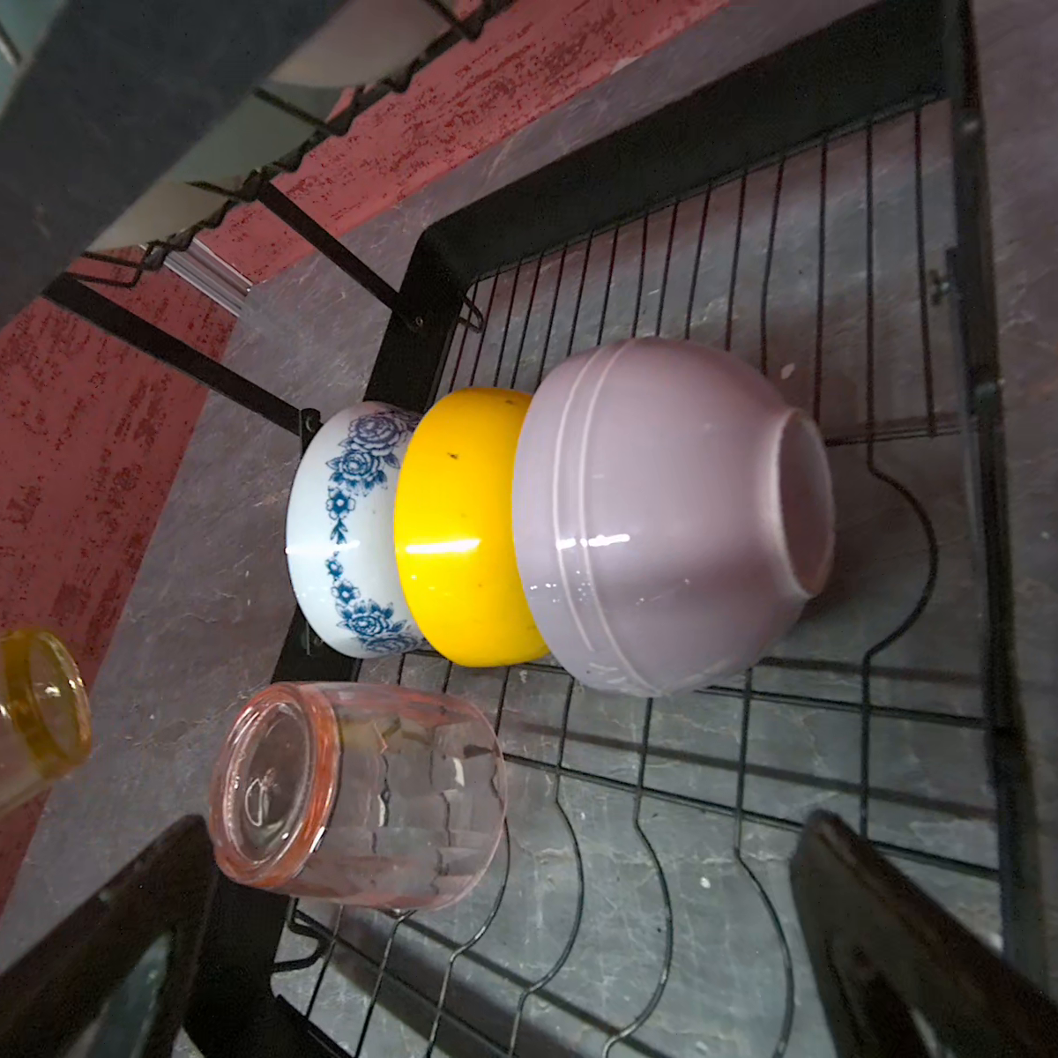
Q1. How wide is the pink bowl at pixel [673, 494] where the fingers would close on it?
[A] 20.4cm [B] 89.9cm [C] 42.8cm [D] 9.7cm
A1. [D]

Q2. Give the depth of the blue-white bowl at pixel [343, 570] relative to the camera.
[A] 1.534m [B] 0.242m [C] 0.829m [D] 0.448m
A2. [B]

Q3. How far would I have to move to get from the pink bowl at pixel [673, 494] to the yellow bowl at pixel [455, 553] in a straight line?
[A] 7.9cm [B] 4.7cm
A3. [A]

